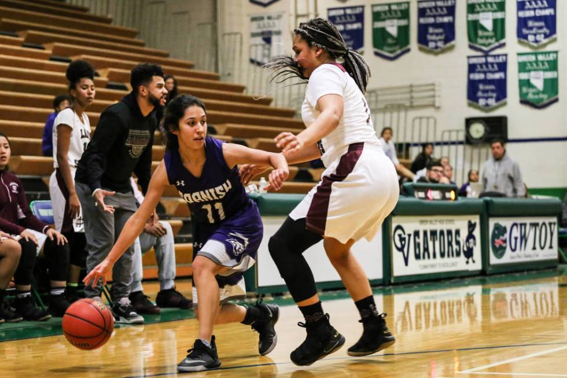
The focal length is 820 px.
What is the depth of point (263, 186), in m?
8.188
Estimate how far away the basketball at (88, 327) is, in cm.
408.6
